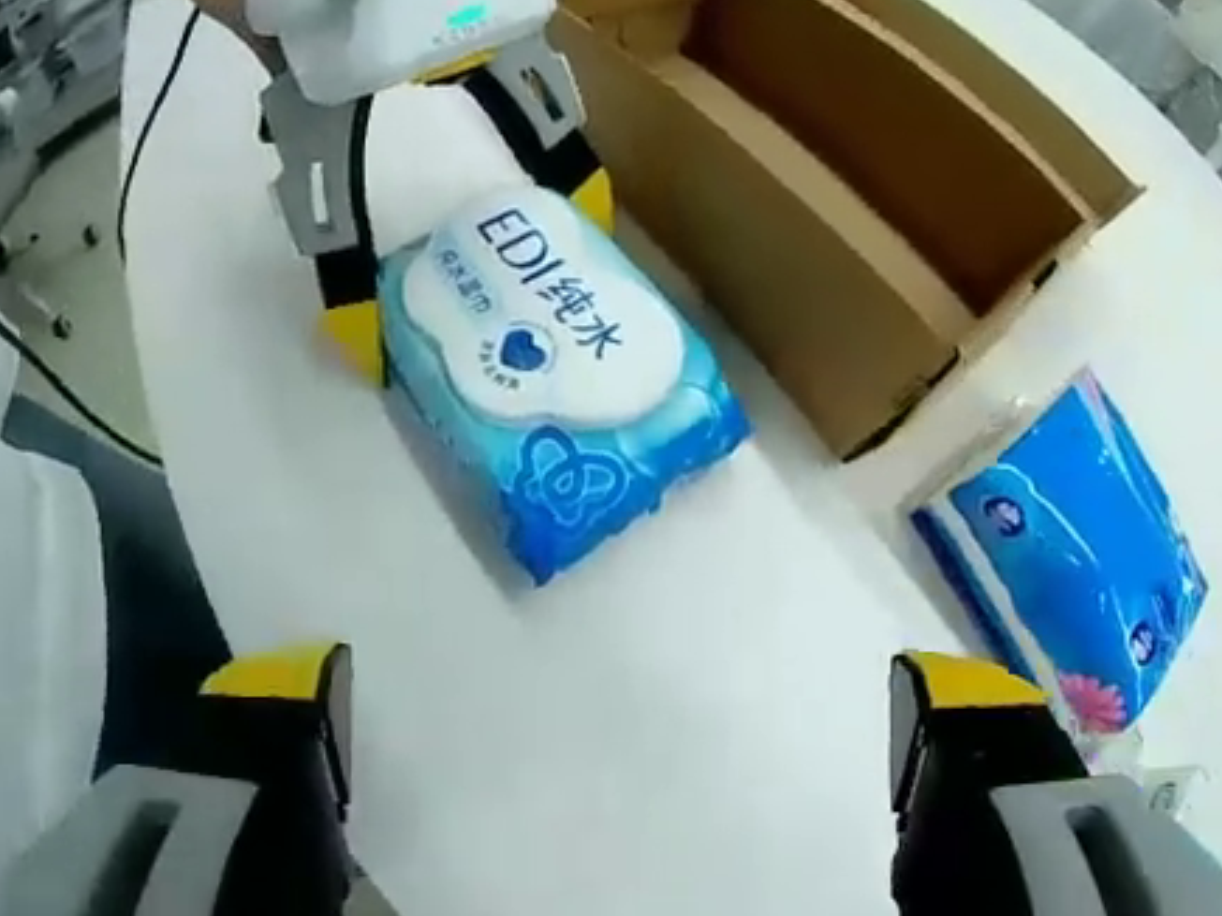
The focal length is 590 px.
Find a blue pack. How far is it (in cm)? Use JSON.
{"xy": [574, 397], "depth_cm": 17.9}
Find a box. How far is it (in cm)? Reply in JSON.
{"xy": [855, 178], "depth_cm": 31.9}
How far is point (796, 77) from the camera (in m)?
0.319
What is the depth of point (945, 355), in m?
0.162
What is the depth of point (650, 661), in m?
0.200
